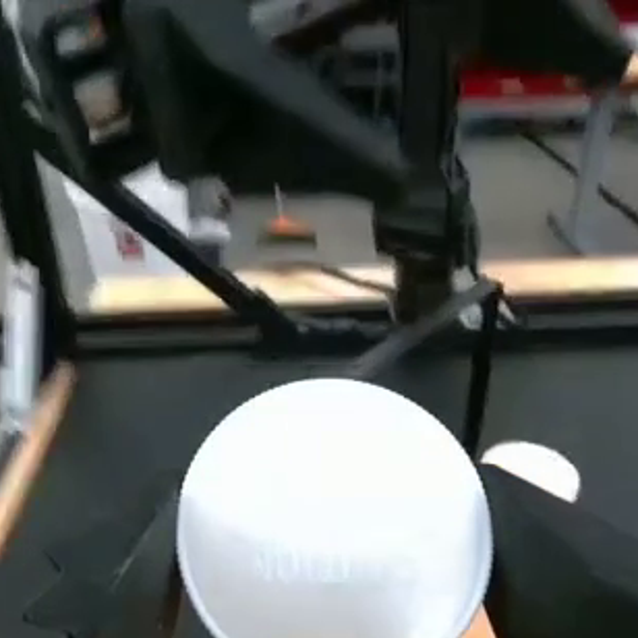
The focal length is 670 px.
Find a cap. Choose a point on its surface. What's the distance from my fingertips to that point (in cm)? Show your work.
Where the fingertips would meet: pixel (324, 490), depth: about 10.9 cm
Cap: pixel (332, 533), depth: about 9.2 cm
Ahead = object depth - fingertip depth = 9.2 - 10.9 = -1.7 cm
Right of the fingertips: about -0.1 cm
Down from the fingertips: about 0.3 cm
Distance = sqrt(ahead^2 + right^2 + down^2) = sqrt((-1.7)^2 + (-0.1)^2 + 0.3^2) = 1.7 cm
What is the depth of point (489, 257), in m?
2.866
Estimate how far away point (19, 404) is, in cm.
58.5
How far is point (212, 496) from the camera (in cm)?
9.4
